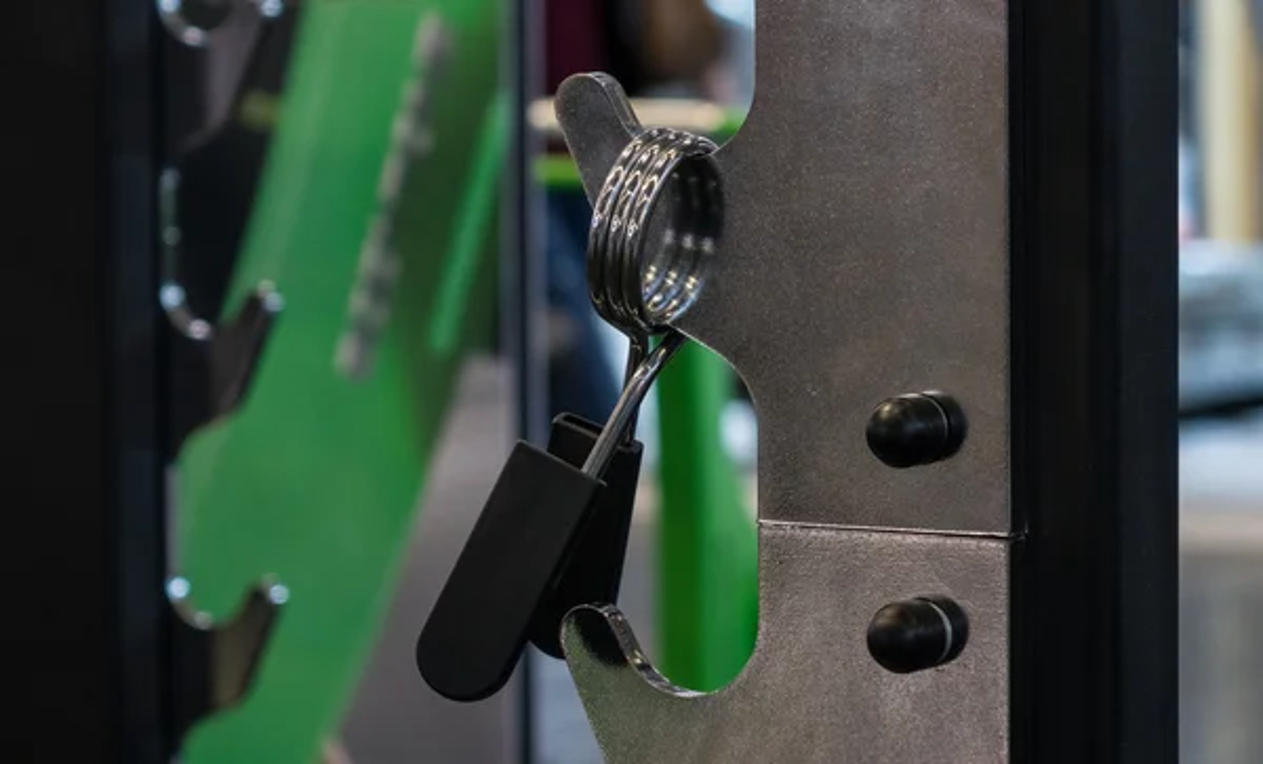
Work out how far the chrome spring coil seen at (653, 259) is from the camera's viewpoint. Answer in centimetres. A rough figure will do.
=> Approx. 89 cm.
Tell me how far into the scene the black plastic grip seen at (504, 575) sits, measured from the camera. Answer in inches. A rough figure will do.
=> Approx. 35 in.
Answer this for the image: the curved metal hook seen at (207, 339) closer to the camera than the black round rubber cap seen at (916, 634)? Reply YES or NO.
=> NO.
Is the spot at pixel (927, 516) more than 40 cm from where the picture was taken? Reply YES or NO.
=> YES.
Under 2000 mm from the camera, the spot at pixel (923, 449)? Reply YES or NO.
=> YES.
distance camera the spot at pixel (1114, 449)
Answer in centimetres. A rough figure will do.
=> Approx. 86 cm.
